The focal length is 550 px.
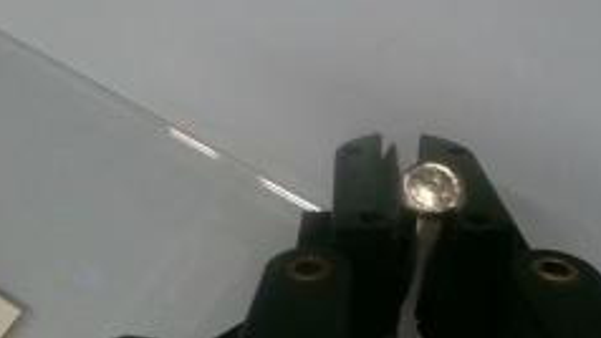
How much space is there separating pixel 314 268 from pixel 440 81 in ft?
0.282

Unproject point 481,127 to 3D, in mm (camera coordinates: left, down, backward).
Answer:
(-46, -11, -135)

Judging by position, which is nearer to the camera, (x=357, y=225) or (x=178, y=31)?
(x=357, y=225)

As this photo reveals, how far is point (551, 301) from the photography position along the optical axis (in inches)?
2.52

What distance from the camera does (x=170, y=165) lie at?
0.471 feet

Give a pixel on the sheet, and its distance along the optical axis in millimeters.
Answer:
(1, 147), 154 millimeters

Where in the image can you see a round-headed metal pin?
[430,190]

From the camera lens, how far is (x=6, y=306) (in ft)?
0.430

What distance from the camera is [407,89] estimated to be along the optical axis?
144 mm

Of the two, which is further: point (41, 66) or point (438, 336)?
point (41, 66)

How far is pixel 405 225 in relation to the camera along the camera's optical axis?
81mm

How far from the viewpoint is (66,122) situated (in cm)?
15.5

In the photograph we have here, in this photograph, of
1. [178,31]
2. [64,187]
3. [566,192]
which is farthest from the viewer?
[178,31]

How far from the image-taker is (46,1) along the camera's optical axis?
0.182 metres

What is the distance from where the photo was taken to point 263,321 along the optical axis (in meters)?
0.063

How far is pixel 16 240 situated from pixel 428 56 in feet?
0.377

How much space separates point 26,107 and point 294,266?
0.390 ft

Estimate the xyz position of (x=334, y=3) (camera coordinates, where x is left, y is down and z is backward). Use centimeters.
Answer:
(-1.1, -5.0, -16.4)

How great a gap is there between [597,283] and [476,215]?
0.059ft
